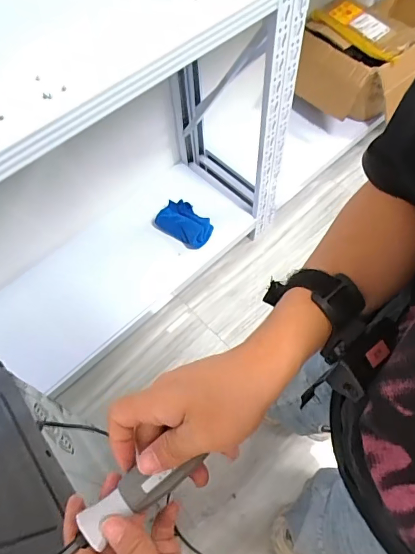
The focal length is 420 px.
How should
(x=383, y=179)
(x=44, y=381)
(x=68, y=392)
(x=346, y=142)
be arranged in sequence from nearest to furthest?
(x=383, y=179) → (x=68, y=392) → (x=44, y=381) → (x=346, y=142)

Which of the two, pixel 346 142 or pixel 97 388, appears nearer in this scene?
pixel 97 388

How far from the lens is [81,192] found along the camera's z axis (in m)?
1.374

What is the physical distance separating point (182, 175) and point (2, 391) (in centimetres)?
110.1

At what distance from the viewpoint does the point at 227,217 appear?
1.455 m

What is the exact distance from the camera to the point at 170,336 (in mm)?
1426

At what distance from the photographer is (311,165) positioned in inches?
64.02

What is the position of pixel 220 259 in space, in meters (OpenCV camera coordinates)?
(0.048, -0.066, 1.538)

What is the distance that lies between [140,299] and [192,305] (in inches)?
9.07

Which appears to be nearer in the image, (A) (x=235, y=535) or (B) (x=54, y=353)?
(A) (x=235, y=535)

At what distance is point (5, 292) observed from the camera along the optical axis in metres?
1.362

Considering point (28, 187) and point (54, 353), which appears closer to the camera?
point (28, 187)

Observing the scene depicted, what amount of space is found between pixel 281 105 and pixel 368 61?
61.4 cm

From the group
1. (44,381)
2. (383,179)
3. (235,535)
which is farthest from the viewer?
(44,381)

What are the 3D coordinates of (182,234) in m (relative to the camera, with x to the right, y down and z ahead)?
(-0.084, -0.143, 1.400)

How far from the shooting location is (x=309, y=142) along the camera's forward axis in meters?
1.590

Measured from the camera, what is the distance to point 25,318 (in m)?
1.402

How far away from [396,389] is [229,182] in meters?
1.346

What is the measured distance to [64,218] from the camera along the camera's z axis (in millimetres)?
1391

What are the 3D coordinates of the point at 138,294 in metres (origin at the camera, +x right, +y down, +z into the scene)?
(-0.257, 0.062, 1.572)

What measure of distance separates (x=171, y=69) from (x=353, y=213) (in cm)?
52.9

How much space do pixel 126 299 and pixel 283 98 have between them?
88.5 centimetres

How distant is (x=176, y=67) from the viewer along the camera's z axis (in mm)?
741
